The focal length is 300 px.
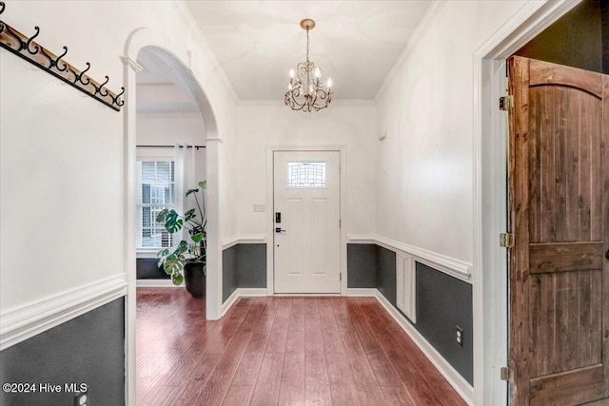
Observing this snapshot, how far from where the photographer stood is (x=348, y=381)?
6.94ft

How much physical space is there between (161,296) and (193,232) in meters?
1.02

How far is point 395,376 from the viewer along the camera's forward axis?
2.18 metres

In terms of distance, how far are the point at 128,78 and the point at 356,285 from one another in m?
3.58

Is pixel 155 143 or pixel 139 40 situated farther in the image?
pixel 155 143

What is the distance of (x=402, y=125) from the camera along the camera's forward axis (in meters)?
3.14

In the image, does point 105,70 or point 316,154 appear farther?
point 316,154

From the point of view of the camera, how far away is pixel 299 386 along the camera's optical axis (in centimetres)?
206

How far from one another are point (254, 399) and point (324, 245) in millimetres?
2490

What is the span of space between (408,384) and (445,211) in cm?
125

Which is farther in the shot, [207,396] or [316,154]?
[316,154]

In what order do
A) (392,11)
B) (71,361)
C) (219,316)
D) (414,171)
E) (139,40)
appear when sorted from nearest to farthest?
(71,361) < (139,40) < (392,11) < (414,171) < (219,316)

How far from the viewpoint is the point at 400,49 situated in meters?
2.97

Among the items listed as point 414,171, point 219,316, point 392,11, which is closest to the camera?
point 392,11

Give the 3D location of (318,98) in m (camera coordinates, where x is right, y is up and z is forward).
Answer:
(0.19, 1.44, 4.12)

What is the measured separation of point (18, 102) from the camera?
102 cm

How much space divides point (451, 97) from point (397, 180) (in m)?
1.32

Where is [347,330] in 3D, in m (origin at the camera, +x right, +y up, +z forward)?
(0.43, -1.28, 3.00)

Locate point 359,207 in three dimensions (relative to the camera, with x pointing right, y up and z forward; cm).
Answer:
(78, -7, 424)

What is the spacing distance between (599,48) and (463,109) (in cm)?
90

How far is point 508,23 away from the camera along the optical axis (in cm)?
151

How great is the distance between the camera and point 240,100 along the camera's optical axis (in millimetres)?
4215

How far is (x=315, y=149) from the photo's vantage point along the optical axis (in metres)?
4.25
